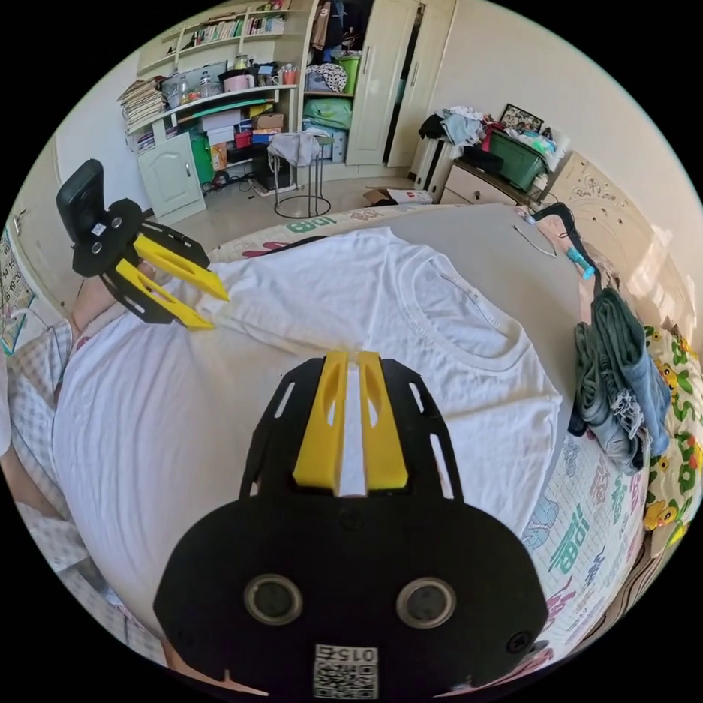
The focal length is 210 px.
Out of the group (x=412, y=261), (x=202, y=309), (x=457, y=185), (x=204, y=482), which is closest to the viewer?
(x=204, y=482)

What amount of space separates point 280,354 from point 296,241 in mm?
245

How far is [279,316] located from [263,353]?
0.05 metres

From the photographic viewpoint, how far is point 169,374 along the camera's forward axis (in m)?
0.20

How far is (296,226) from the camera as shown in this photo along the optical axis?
0.39m

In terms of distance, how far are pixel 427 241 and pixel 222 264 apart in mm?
386

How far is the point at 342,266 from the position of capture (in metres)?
0.30

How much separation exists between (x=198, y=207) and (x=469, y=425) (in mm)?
2391

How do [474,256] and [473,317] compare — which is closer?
[473,317]

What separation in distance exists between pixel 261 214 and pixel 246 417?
68.33 inches

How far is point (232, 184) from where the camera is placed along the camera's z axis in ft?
5.43

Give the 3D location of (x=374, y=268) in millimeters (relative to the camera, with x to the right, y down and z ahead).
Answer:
(33, -123, 302)

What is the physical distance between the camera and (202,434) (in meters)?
0.17

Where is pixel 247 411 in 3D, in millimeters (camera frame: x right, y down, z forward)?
(-104, 59, 192)

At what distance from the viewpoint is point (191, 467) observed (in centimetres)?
15.7

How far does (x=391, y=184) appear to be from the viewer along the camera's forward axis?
1.91 metres

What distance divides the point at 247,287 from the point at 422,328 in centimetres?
23.5

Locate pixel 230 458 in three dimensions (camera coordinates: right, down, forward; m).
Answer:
(-0.116, 0.101, 0.169)

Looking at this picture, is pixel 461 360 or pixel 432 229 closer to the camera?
pixel 461 360

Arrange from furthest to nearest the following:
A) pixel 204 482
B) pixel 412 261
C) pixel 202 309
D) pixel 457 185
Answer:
pixel 457 185, pixel 412 261, pixel 202 309, pixel 204 482

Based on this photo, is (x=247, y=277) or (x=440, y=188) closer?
(x=247, y=277)

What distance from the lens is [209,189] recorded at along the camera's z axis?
1556 mm

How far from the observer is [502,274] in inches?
15.31
